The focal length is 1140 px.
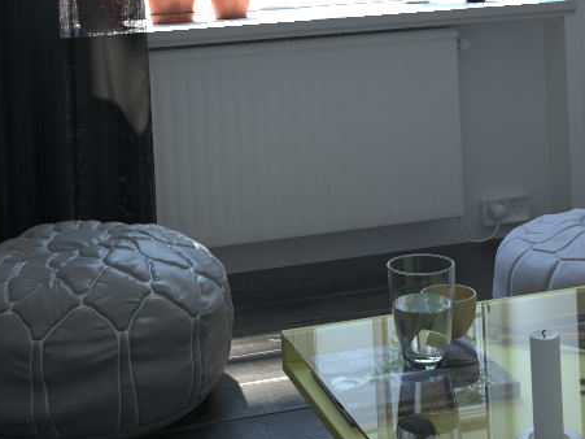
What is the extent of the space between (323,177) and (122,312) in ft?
4.08

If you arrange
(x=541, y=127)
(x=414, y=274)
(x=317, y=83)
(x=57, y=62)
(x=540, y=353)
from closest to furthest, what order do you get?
(x=540, y=353)
(x=414, y=274)
(x=57, y=62)
(x=317, y=83)
(x=541, y=127)

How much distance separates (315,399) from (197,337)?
77 cm

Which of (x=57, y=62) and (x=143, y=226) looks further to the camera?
(x=57, y=62)

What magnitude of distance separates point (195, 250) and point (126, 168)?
1.92 ft

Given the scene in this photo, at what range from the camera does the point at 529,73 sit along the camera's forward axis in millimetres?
3729

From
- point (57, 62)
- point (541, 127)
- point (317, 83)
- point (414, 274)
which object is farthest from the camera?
point (541, 127)

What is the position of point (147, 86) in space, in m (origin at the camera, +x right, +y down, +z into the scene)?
(-0.40, -0.36, 3.13)

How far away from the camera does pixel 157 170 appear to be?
3.37 metres

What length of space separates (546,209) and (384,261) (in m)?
0.62

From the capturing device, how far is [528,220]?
3.81 m

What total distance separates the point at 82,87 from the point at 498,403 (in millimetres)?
7252

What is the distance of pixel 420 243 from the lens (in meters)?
3.75

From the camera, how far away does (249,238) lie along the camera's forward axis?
3487 mm

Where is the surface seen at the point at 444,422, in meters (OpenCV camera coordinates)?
(1.26, 1.65, 10.12)

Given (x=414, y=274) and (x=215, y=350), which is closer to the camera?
(x=414, y=274)

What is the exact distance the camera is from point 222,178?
3.43 metres

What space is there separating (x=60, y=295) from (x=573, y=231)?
3.51 feet

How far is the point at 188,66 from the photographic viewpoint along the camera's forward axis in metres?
3.32

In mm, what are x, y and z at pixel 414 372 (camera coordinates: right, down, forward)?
(1014, 1234, 10022)

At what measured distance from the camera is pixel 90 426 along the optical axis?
2412 mm

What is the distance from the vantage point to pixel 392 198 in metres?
3.59

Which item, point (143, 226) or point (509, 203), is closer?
point (143, 226)
